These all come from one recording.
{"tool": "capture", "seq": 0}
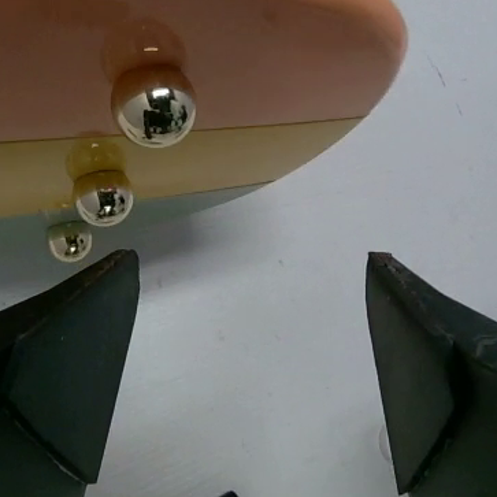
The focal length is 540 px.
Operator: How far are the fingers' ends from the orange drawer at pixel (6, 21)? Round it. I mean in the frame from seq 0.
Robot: 8 centimeters
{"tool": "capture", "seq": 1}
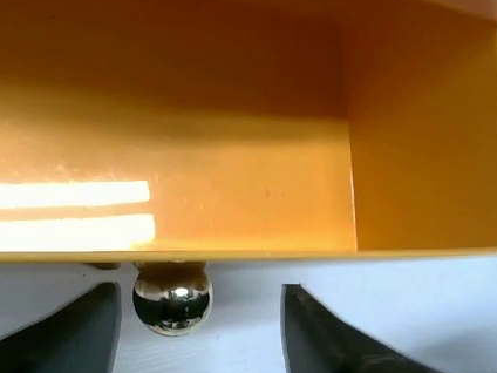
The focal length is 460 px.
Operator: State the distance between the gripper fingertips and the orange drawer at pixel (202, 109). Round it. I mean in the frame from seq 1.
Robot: 7 centimeters
